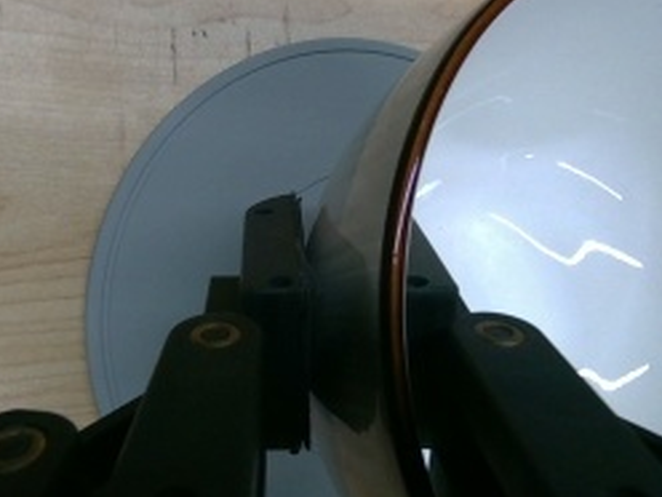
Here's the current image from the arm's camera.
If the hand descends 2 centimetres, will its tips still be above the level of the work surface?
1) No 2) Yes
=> 2)
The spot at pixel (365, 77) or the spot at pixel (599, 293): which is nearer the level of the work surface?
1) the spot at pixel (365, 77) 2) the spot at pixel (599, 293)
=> 1)
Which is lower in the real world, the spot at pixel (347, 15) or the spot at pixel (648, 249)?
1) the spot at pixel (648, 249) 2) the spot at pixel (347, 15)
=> 2)
